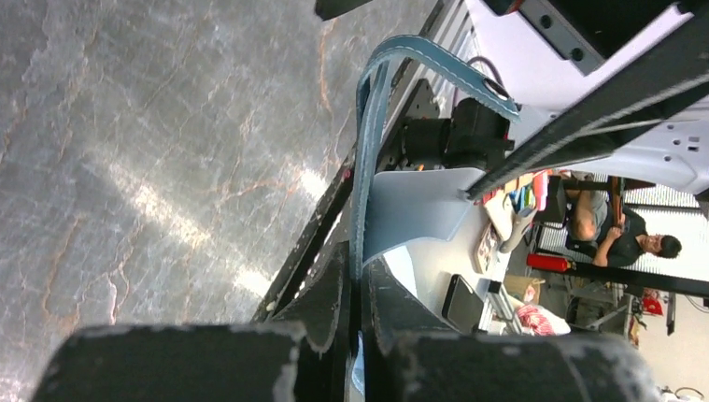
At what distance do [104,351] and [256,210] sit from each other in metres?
0.348

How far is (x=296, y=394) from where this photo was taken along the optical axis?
3.5 centimetres

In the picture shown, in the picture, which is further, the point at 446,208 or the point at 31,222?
the point at 31,222

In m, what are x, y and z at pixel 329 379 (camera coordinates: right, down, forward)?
(-0.003, 0.022, 0.051)

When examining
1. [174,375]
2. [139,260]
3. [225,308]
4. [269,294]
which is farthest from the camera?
[269,294]

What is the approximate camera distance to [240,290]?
0.367m

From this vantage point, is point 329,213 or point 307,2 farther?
point 329,213

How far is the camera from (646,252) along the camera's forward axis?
3.578 metres

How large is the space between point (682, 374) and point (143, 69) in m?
5.043

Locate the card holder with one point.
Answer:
(368, 149)

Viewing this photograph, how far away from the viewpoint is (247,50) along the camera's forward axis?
351 mm

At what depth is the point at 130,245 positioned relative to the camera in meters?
0.289

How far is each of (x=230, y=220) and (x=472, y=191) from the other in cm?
26.0

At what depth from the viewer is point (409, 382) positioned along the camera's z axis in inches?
1.26

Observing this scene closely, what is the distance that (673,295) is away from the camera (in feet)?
12.987

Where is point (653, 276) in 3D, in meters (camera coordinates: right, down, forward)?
(2.747, 0.692, 3.635)

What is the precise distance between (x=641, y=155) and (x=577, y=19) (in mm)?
290

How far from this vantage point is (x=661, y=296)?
13.202 feet
